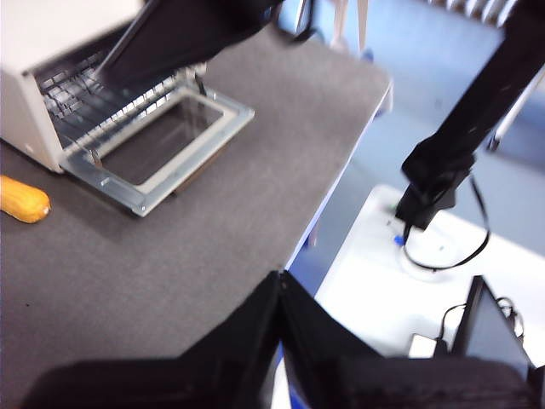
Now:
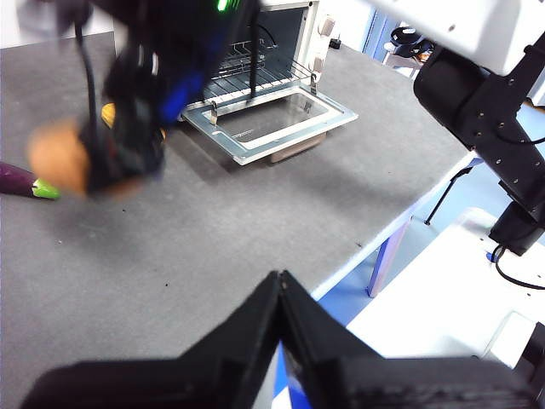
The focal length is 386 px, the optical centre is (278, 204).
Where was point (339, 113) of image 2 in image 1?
[235, 114]
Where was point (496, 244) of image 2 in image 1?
[403, 225]
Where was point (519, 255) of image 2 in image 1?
[424, 228]
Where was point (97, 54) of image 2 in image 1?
out of view
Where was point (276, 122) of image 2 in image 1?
[172, 135]
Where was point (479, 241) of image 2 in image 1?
[388, 225]
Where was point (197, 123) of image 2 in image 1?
[81, 173]
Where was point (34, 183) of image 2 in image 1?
out of view
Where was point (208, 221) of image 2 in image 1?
[122, 289]
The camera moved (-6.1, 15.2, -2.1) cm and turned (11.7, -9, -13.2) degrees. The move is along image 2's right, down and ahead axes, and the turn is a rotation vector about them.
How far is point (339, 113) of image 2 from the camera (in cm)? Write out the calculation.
Match in image 1: (235, 114)
Lens distortion: small
With the camera's turn undone = (235, 114) rotated by (-11.7, 9, 13.2) degrees = (308, 194)
Shift in y = 194 - 113 = 81 px
Pixels from centre = 194 - 204 = -10 px
Depth = (focal length × move down - pixels from centre × move ahead) / shift = (386 × 15.2 - (-10) × (-2.1)) / 81 = (5867.2 - 21) / 81 = 5846.2 / 81 = 72.2 cm
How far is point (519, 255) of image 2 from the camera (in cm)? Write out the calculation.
Match in image 1: (424, 228)
Lens distortion: small
With the camera's turn undone = (424, 228) rotated by (-11.7, 9, 13.2) degrees = (486, 359)
Shift in y = 359 - 255 = 104 px
Pixels from centre = 359 - 204 = 155 px
Depth = (focal length × move down - pixels from centre × move ahead) / shift = (386 × 15.2 - 155 × (-2.1)) / 104 = (5867.2 - (-325.5)) / 104 = 6192.7 / 104 = 59.5 cm
